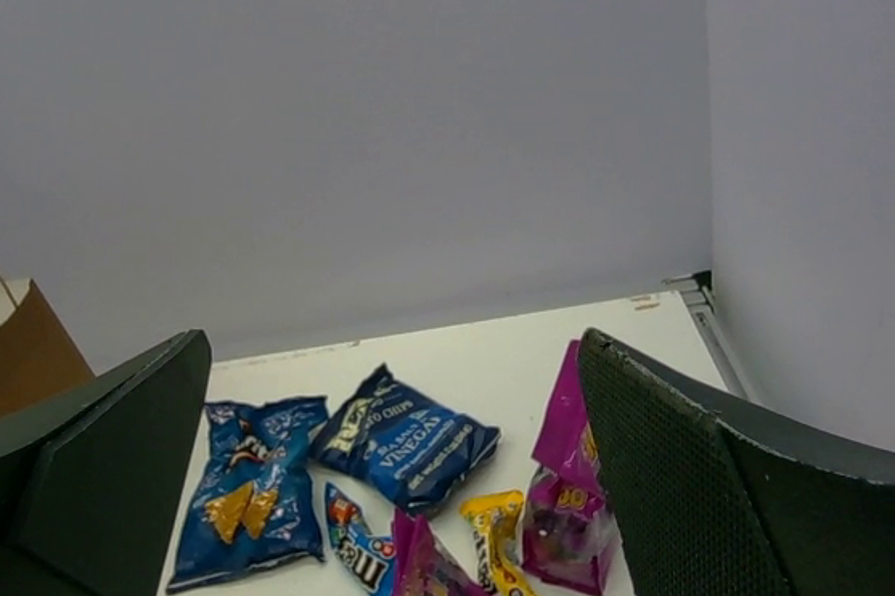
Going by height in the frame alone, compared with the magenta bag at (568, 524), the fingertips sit higher.
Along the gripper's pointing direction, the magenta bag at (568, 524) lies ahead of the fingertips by 0.07 m.
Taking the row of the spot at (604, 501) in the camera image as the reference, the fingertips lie above it.
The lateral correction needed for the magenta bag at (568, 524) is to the right.
